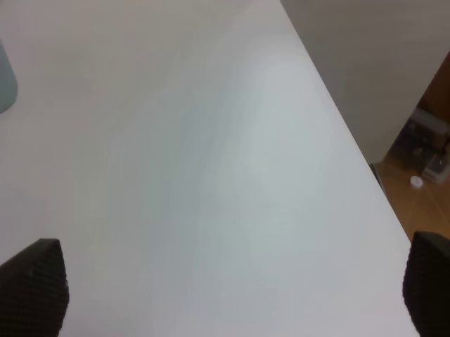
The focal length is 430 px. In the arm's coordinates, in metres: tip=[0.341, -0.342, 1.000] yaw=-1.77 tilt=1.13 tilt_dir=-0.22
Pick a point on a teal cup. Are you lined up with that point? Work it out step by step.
Teal cup: at (5, 80)
Where the gripper would land if lowered vertically: below the picture
Offset right in the picture ≈ -0.210 m
Offset up in the picture ≈ 0.311 m
Picture right, in the arm's axes = (cos(yaw), sin(yaw)) = (cos(-1.77), sin(-1.77)) = (-0.198, -0.980)
Picture up, in the arm's axes = (-sin(yaw), cos(yaw)) = (0.980, -0.198)
Move = offset right · picture right + offset up · picture up = -0.210 · (-0.198, -0.980) + 0.311 · (0.980, -0.198) = (0.346, 0.144) m
Goal = tip + move = (0.341, -0.342) + (0.346, 0.144) = (0.687, -0.198) m
Length of the move = √(0.346² + 0.144²) = 0.375 m
Lined up (within 0.02 m)? 0.375 ≥ 0.02, so no
